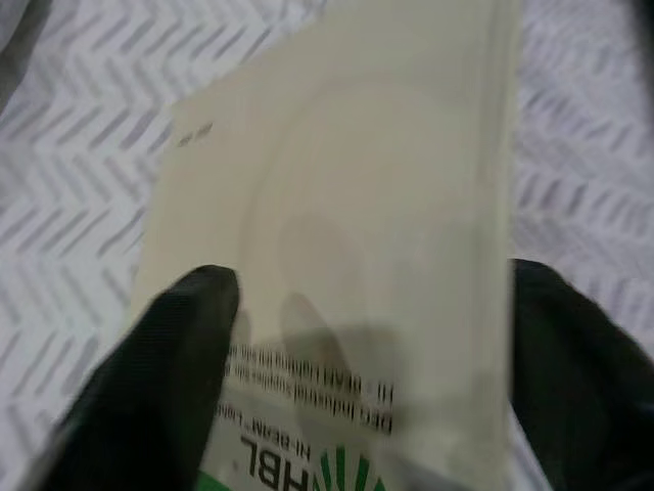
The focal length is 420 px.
Measured from the camera, the flat cream packet near (x=347, y=184) is 119mm away.
The spot at pixel (x=20, y=172) is at a depth of 236mm.
The additional distance from the camera to the spot at pixel (x=345, y=326), beyond the spot at pixel (x=466, y=462), is 30mm.
The difference in camera distance, the spot at pixel (x=607, y=49) minus the spot at pixel (x=609, y=328), is 259mm.
The spot at pixel (x=36, y=317) is at a depth of 218mm.
From the lens, the spot at pixel (x=552, y=56) is about 316mm away.
Straight-line distance, the flat cream packet near (x=347, y=184) to the spot at pixel (x=552, y=56): 289mm.
